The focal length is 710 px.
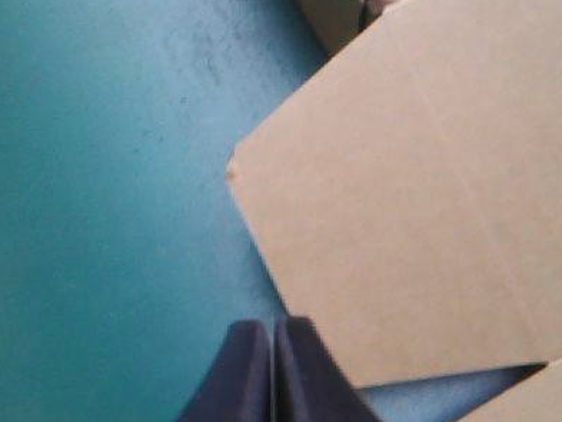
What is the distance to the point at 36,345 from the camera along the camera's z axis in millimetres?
364

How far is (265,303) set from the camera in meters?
0.367

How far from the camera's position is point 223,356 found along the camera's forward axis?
0.334 ft

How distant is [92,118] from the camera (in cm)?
40.4

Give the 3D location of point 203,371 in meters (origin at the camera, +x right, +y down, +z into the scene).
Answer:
(-0.039, 0.080, 0.358)

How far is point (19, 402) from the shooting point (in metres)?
0.356

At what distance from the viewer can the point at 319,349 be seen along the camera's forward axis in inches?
4.11

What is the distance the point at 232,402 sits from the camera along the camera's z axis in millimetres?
89

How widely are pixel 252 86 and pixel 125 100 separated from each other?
7.4 centimetres

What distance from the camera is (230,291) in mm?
369

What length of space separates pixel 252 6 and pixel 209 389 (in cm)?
36.3

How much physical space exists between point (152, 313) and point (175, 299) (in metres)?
0.014

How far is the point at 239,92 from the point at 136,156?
0.229 feet

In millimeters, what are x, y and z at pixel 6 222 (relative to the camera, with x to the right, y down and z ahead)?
(-150, 6, 386)

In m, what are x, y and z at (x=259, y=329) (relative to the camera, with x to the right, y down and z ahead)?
(-0.003, 0.019, 0.112)

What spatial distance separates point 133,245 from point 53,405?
8.9 cm

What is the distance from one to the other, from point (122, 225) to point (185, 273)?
0.148ft

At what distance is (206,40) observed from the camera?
0.418 metres
